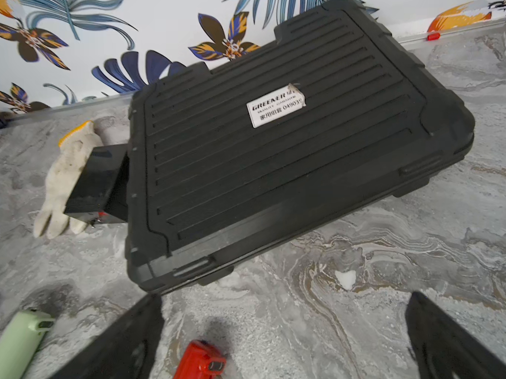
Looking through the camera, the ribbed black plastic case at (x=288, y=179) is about 10 inches away.
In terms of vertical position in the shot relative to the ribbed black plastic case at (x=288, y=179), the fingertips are further down.
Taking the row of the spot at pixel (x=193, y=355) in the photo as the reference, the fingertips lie above it.
